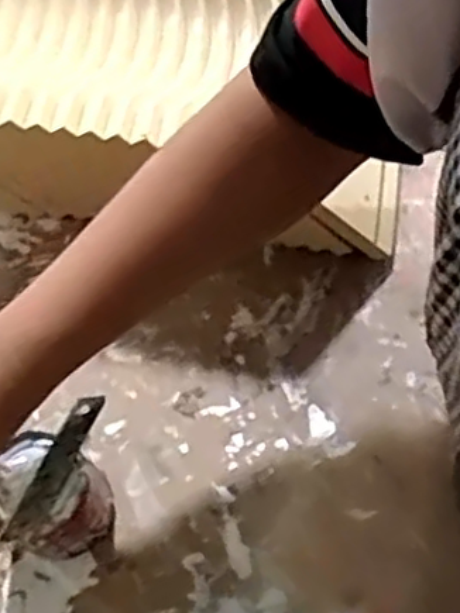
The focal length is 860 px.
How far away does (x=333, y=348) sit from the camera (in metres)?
0.622

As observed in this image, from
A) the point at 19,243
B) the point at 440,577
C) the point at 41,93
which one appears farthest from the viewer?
the point at 19,243

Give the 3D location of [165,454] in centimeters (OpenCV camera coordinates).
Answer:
(-4.3, 10.1, 60.0)

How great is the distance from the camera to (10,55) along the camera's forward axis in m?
0.634

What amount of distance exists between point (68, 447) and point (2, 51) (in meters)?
0.303

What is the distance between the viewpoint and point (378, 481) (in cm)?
57.2

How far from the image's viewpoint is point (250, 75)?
46.2 centimetres

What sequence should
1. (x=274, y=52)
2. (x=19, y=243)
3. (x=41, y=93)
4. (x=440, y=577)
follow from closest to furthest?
(x=274, y=52)
(x=440, y=577)
(x=41, y=93)
(x=19, y=243)

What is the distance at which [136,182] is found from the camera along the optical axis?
47.2cm

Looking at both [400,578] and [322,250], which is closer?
[400,578]

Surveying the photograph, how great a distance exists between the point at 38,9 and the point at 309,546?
1.435 feet

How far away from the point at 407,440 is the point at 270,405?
0.321ft

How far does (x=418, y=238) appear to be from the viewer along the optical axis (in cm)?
64.4

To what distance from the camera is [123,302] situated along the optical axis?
46.7 centimetres

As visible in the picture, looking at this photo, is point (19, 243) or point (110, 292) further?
point (19, 243)

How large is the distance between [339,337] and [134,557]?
0.206 m

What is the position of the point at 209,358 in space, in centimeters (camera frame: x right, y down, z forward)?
(-1.4, 3.8, 62.8)

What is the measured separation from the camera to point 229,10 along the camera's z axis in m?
0.618

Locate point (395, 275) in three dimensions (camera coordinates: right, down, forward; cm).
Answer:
(12.4, -2.3, 63.7)

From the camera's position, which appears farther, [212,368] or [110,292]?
[212,368]

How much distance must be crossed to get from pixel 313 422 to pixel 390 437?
53 millimetres

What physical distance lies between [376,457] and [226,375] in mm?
121

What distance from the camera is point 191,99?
0.580 metres
